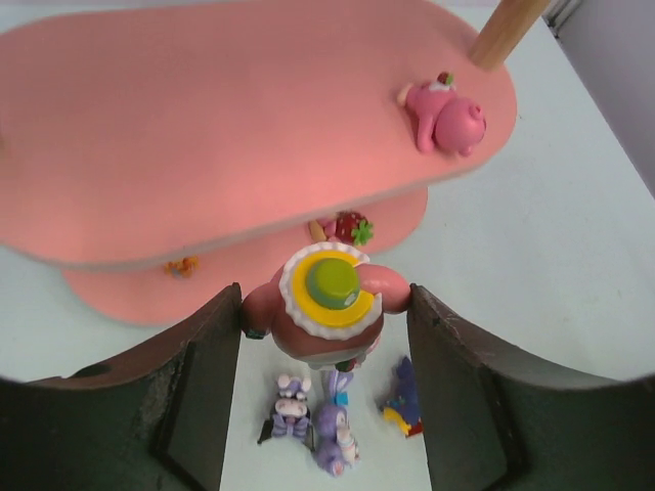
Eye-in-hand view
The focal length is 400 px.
* **the yellow hat at (325, 302) maximum length:** 3.2 centimeters.
* **the purple rabbit at (338, 452) depth from viewpoint:** 33.9 centimeters.
* **grip width for the yellow hat at (325, 302):** 2.3 centimeters.
* **the small toy at (451, 120) camera depth:** 26.1 centimeters.
* **depth to the yellow hat at (325, 302):** 12.0 centimeters.
